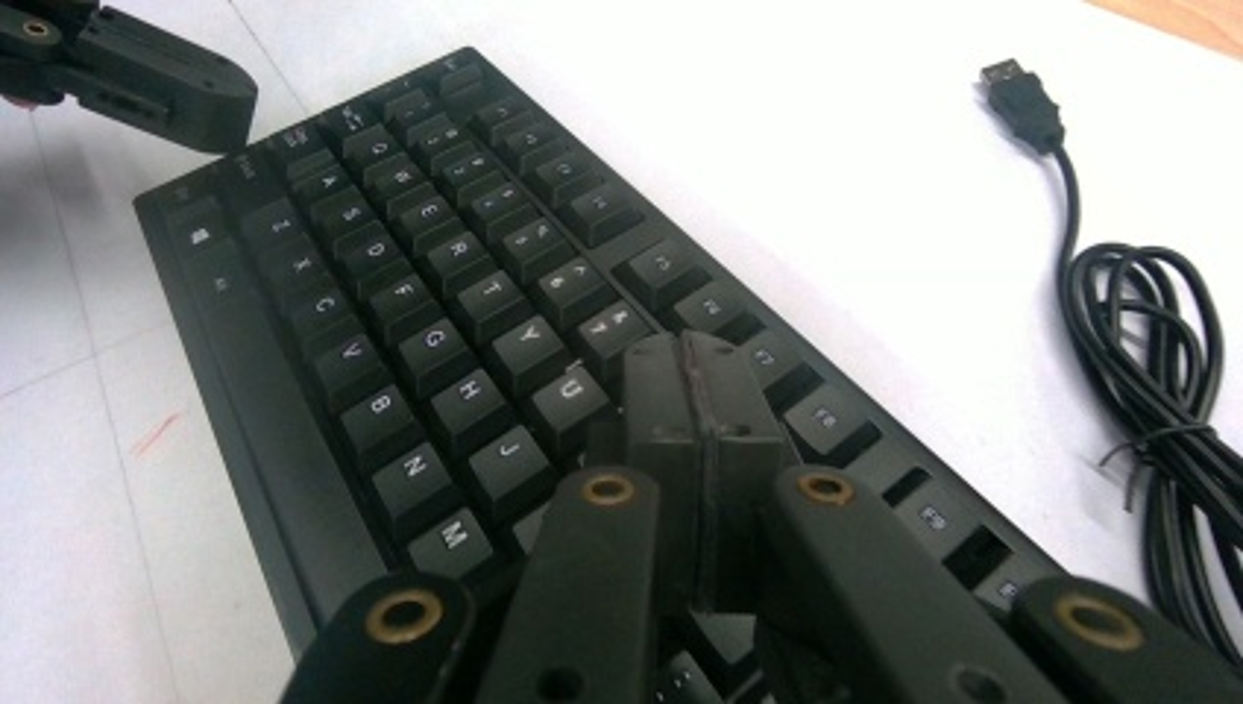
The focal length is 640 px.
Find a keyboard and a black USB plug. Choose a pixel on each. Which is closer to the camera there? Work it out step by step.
Keyboard: at (420, 268), depth ≈ 17.7 cm
Black USB plug: at (1021, 104), depth ≈ 22.0 cm
Compare the depths: 17.7 < 22.0
Closer to the camera: keyboard
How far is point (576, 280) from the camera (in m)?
0.16
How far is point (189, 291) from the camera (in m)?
0.18
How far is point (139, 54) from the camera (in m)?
0.17
